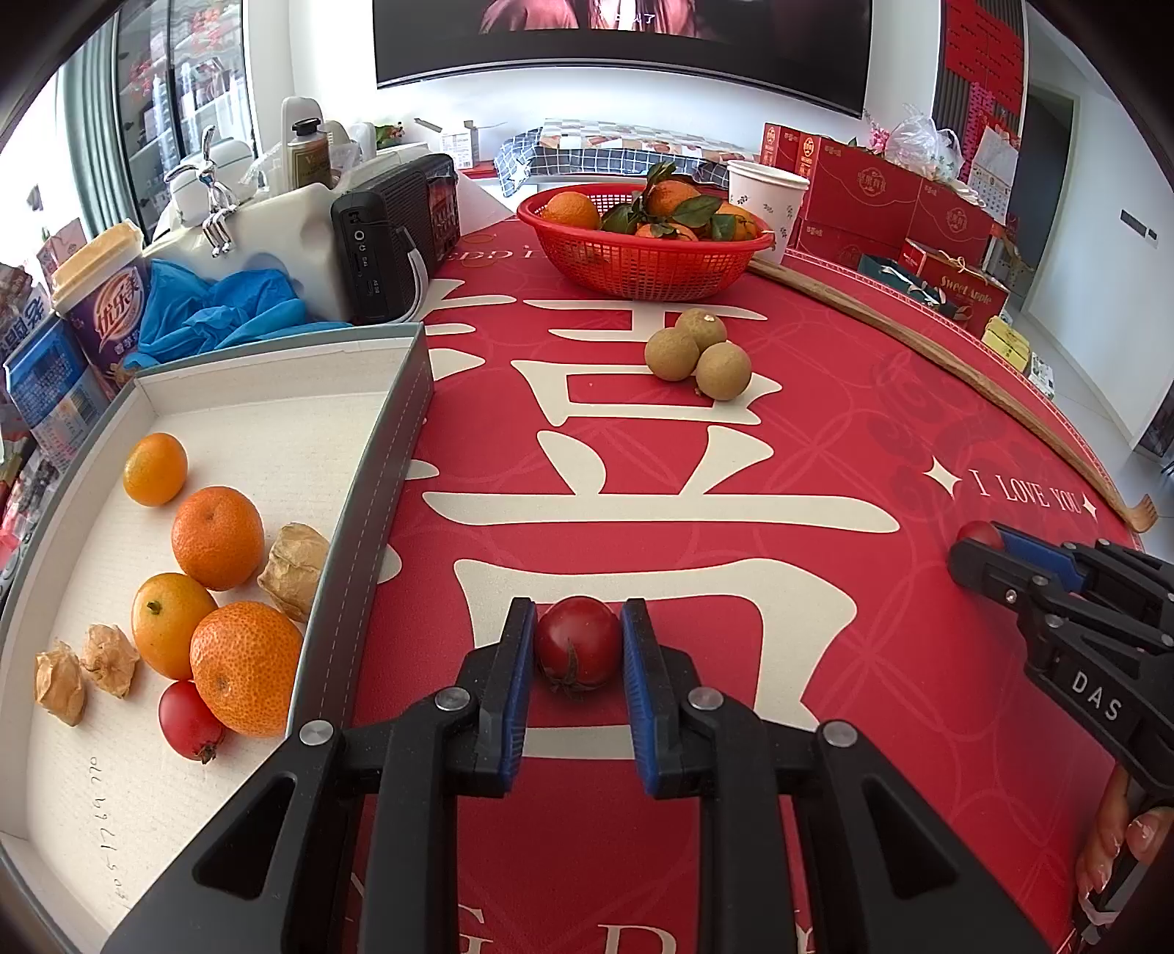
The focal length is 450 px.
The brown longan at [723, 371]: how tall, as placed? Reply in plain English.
It stands 23 mm high.
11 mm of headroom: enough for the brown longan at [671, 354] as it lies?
No.
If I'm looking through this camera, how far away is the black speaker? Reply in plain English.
216 mm or so.
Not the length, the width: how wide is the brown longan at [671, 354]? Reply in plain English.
roughly 23 mm
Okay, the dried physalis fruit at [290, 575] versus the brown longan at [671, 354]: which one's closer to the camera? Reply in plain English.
Going with the dried physalis fruit.
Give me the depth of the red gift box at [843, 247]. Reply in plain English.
Around 1031 mm.
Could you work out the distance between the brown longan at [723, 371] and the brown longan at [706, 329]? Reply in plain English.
It's about 32 mm.
